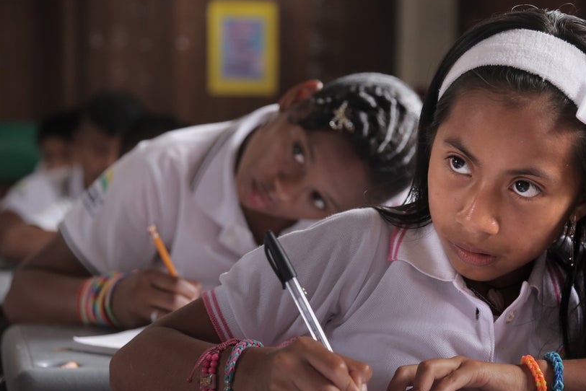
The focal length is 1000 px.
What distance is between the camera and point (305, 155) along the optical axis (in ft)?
5.42

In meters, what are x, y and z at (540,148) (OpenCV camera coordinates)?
(0.27, -0.05, 1.08)

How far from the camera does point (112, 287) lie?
5.34ft

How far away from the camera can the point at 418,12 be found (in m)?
5.51

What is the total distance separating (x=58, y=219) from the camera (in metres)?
3.33

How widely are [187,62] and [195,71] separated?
67 mm

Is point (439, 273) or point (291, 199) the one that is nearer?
point (439, 273)

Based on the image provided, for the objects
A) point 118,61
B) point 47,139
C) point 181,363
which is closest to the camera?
point 181,363

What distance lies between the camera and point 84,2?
542 centimetres

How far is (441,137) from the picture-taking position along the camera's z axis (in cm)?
114

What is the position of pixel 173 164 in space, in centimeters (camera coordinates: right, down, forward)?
(-23, -6, 189)

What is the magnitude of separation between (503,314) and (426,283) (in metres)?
0.10

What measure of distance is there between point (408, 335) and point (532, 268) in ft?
0.63

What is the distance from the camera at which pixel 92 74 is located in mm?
5434

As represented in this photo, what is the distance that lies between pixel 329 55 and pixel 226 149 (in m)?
3.89

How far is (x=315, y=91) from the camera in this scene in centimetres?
175

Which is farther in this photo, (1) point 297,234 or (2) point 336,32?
(2) point 336,32

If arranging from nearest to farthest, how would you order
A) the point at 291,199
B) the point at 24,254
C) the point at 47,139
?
the point at 291,199, the point at 24,254, the point at 47,139

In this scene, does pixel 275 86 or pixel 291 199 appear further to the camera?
pixel 275 86

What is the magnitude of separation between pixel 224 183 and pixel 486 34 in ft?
2.52

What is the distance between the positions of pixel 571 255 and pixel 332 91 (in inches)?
22.0

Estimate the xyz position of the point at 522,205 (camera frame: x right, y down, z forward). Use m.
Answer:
(0.25, 0.01, 1.08)

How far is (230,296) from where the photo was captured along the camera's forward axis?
44.5 inches
